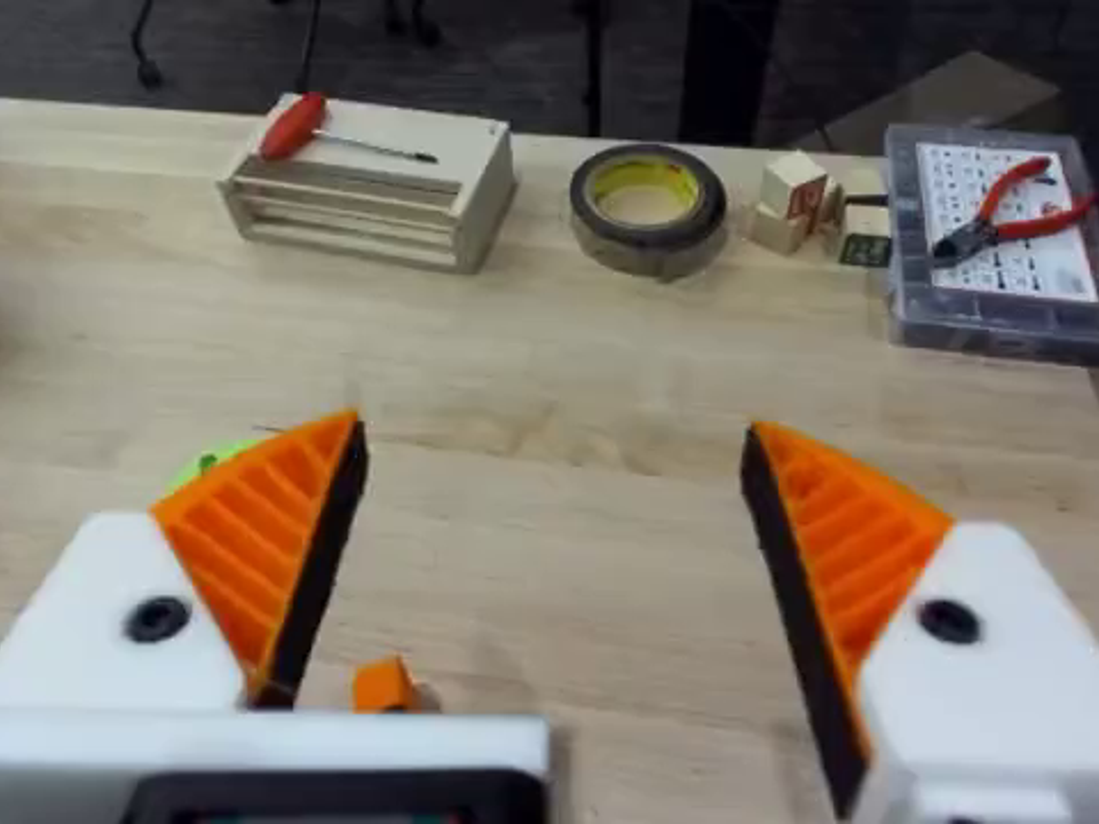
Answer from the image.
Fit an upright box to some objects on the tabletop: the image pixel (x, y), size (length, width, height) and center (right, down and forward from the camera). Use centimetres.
1. roll of tape: [658, 211], [11.5, 10.7, 2.7], [6.9, -14.3, 60.2] cm

